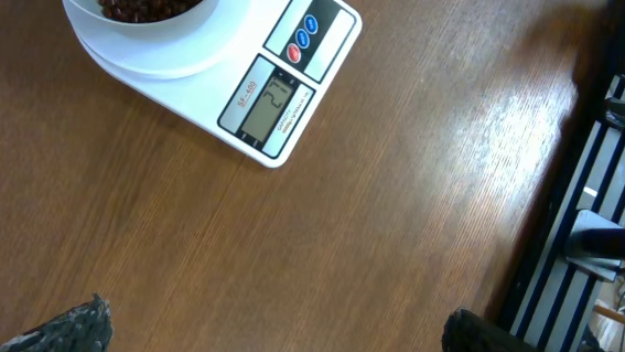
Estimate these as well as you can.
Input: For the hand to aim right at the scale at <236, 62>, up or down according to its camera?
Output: up
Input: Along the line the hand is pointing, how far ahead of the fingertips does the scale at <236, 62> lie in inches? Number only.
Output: 9.1
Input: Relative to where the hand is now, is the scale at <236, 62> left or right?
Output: left
